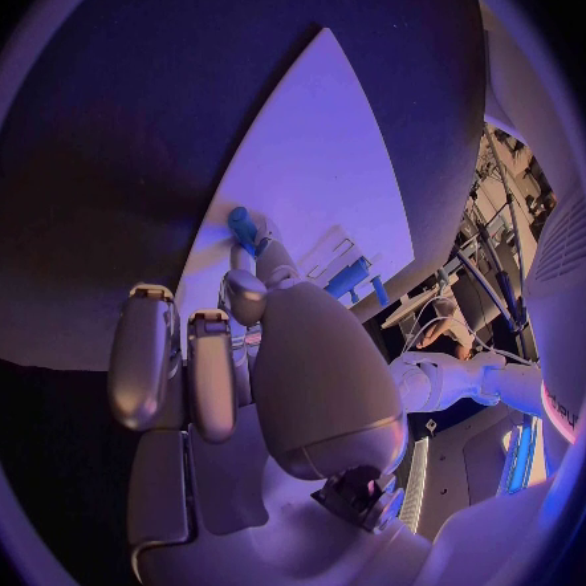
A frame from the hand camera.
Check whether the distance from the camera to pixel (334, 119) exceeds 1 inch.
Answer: yep
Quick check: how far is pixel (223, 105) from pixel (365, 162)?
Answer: 3.9 inches
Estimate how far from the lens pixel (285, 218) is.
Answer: 5.0 inches
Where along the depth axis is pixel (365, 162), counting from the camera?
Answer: 4.4 inches
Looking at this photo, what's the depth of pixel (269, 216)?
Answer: 4.8 inches
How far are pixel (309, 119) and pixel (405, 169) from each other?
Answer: 4.3 inches
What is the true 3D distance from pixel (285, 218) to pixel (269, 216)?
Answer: 0.5 inches
